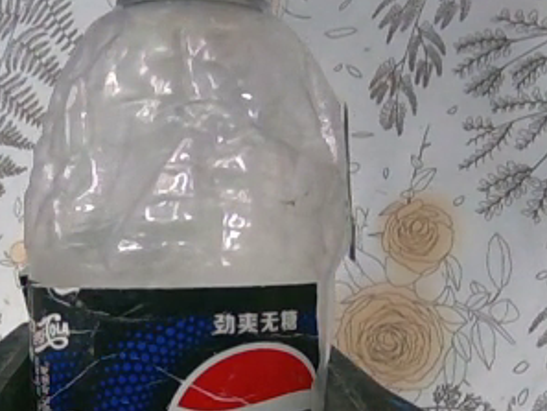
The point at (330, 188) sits 4.4 inches from the camera.
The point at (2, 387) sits 4.1 inches from the camera.
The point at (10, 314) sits 12.1 inches from the camera.
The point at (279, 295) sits 3.9 inches from the camera.
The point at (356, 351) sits 10.9 inches from the camera.
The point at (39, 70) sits 13.4 inches from the camera.
